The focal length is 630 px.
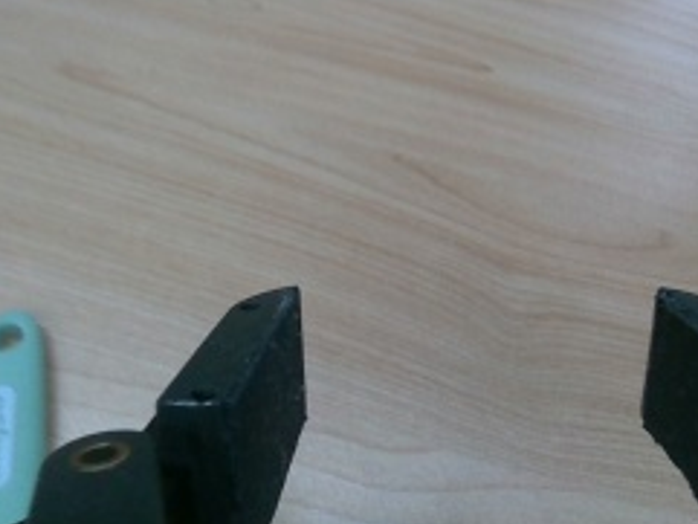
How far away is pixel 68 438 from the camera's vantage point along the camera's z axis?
157 millimetres

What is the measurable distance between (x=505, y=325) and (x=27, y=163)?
0.15 m

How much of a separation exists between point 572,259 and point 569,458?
6.8cm

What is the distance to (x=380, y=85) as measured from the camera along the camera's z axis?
236mm

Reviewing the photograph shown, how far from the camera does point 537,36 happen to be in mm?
264

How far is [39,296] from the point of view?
0.18 m

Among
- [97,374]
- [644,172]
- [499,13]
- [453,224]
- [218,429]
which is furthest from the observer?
[499,13]

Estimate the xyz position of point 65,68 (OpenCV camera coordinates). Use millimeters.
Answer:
(-93, -64, 223)

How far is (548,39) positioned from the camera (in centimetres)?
26.4

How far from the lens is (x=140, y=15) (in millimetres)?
241

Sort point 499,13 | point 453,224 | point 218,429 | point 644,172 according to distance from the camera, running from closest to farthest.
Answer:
point 218,429 < point 453,224 < point 644,172 < point 499,13

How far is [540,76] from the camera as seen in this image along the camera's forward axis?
0.819ft

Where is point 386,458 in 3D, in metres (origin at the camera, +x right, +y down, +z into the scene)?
(0.010, 0.051, 0.162)

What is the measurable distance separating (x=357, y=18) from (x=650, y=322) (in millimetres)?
161

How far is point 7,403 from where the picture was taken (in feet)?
0.51

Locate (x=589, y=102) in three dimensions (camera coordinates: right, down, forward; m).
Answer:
(0.096, -0.064, 0.245)

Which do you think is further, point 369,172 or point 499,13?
point 499,13

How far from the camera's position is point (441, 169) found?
218 mm

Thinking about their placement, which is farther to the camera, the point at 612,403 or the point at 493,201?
the point at 493,201

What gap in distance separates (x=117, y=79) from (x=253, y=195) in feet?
0.21

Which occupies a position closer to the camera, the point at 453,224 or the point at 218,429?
the point at 218,429

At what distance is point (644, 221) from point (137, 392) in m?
0.17

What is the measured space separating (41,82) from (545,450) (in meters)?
0.20
